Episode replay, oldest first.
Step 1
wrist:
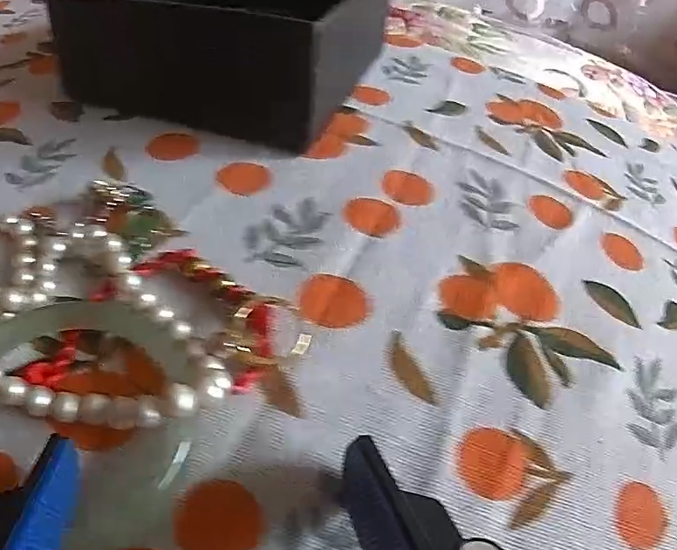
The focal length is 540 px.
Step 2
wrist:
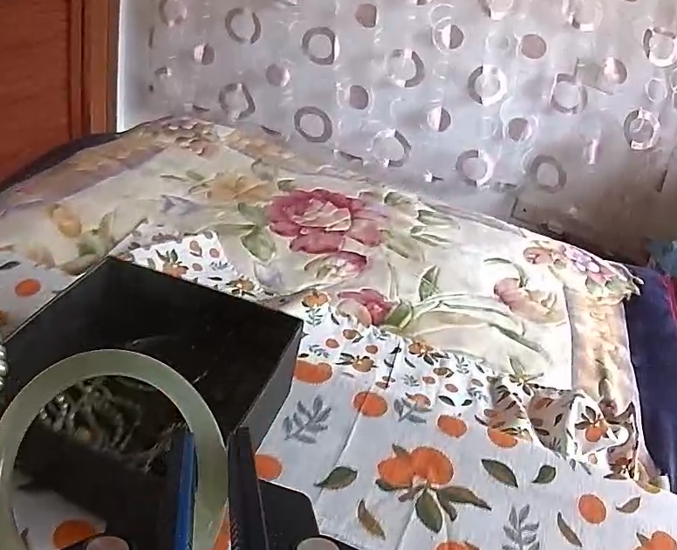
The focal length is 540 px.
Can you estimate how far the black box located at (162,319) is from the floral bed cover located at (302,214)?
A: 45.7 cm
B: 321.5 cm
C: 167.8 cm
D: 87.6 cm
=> D
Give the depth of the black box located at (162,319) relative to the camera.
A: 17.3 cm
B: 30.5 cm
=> B
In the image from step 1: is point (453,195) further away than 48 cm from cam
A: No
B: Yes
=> A
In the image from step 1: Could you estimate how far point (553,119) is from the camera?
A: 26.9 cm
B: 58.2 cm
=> A
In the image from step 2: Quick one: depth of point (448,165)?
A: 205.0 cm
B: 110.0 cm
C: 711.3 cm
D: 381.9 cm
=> A
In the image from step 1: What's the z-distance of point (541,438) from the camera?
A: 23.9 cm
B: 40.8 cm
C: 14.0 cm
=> C
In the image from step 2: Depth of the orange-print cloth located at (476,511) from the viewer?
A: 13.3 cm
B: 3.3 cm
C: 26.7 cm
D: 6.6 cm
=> C
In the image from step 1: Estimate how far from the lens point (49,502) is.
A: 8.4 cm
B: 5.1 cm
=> A
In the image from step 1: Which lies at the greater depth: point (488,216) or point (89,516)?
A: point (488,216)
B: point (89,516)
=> A
